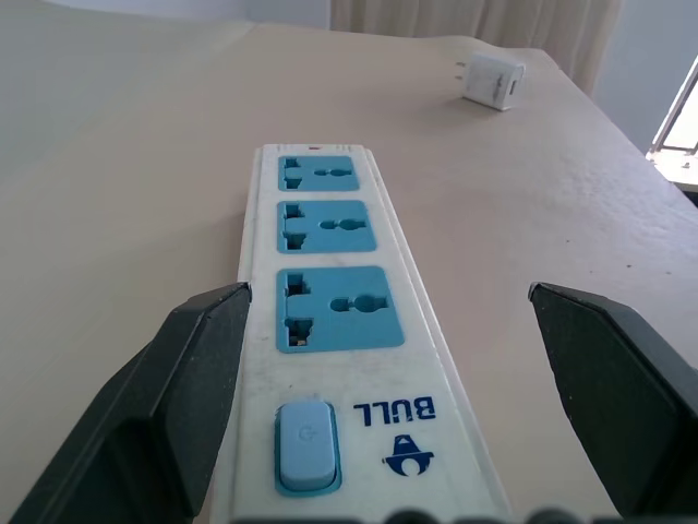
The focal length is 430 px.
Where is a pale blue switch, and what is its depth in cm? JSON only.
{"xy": [307, 436], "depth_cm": 8.9}
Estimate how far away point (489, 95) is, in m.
0.353
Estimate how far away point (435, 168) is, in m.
0.269
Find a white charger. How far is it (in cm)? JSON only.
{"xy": [493, 79], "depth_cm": 34.3}
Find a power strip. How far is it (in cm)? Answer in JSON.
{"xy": [352, 425], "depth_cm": 9.5}
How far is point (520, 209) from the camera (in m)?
0.240
